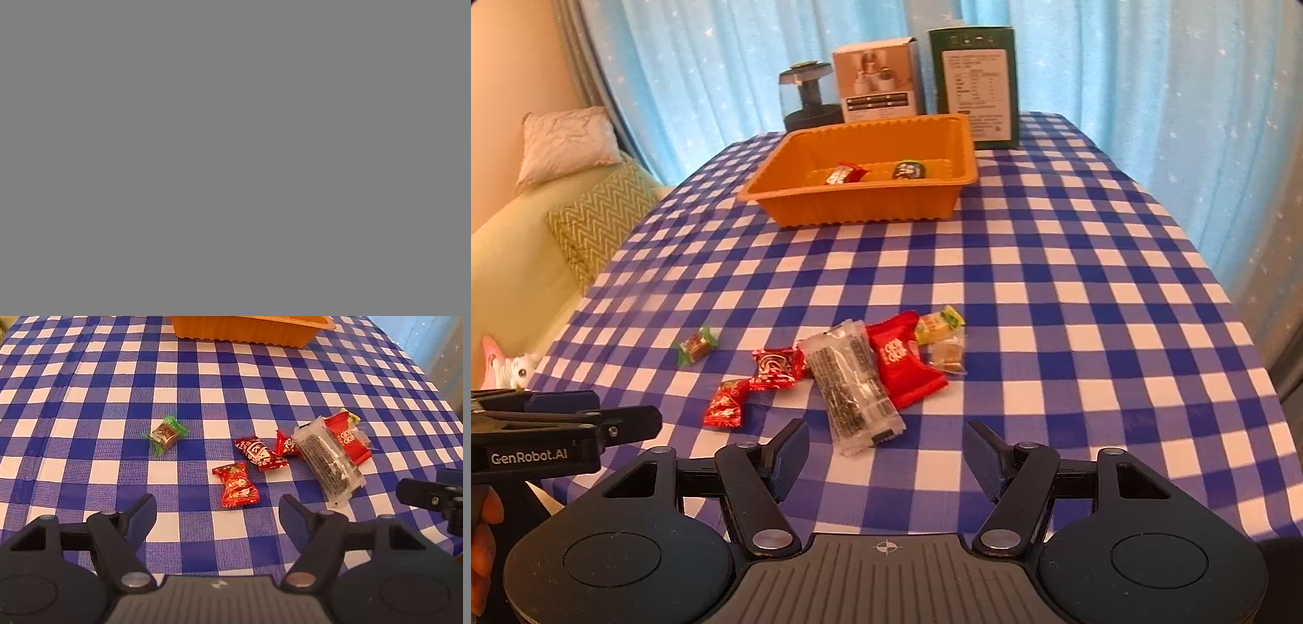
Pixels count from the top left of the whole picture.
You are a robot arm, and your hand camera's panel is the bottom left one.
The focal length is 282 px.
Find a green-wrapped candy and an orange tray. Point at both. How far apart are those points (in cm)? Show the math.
Green-wrapped candy: at (166, 433), depth ≈ 27.6 cm
Orange tray: at (245, 334), depth ≈ 41.6 cm
Offset in the image plane ≈ 17.9 cm
Depth offset = 41.6 - 27.6 = 14.0 cm
Straight-line distance = sqrt(offset in the image plane^2 + depth offset^2) = sqrt(17.9^2 + 14.0^2) = 22.7 cm
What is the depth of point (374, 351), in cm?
49.6
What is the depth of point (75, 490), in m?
0.233
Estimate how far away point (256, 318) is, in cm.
37.1
